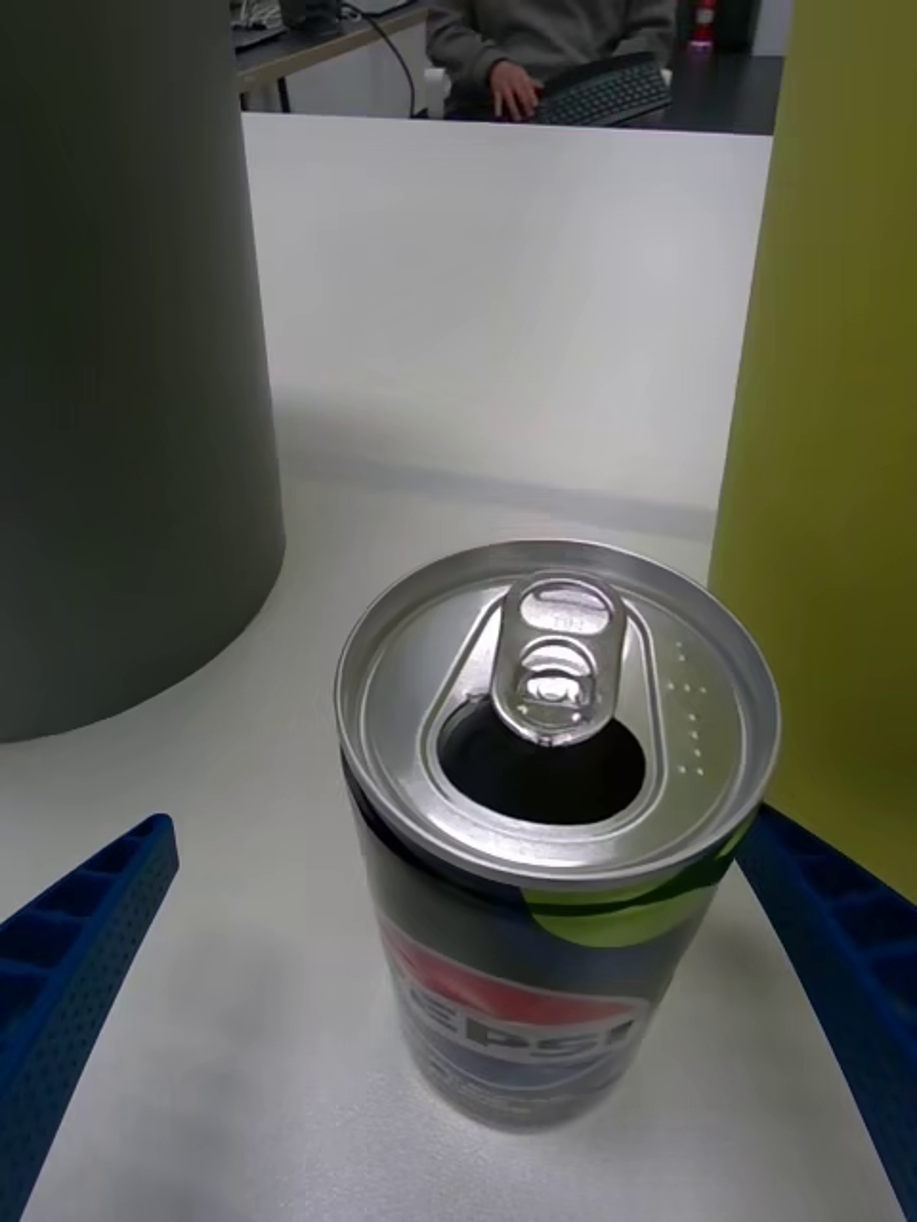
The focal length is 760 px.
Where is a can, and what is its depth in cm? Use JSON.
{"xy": [543, 791], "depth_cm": 8.3}
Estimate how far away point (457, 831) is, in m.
0.077
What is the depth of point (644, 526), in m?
0.275
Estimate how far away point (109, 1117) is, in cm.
14.5
